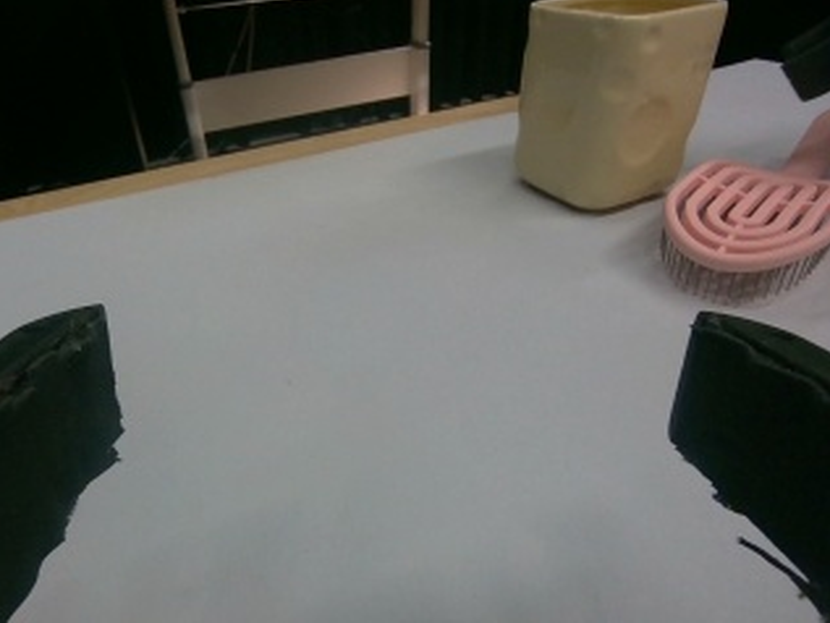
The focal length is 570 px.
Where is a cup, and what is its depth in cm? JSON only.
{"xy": [619, 51], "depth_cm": 29.1}
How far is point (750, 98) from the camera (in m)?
0.509
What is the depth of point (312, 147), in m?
0.535
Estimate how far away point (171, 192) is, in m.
0.414
